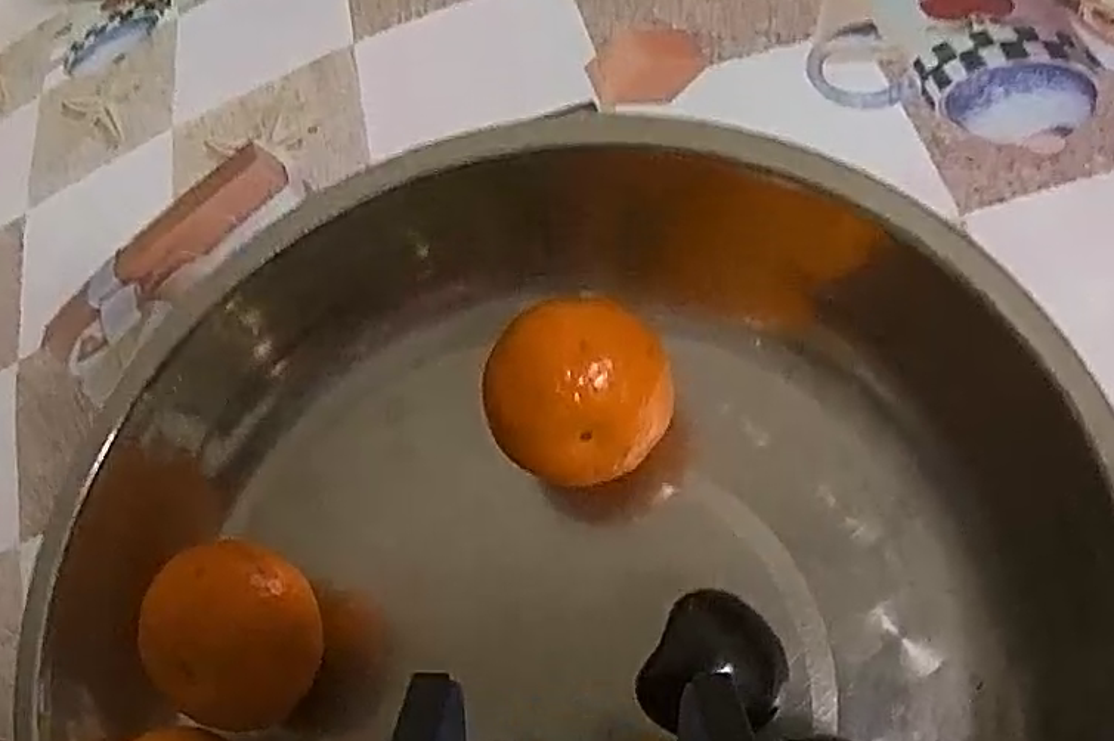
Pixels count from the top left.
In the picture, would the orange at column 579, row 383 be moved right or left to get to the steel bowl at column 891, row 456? Right
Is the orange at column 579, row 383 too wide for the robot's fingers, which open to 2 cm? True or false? True
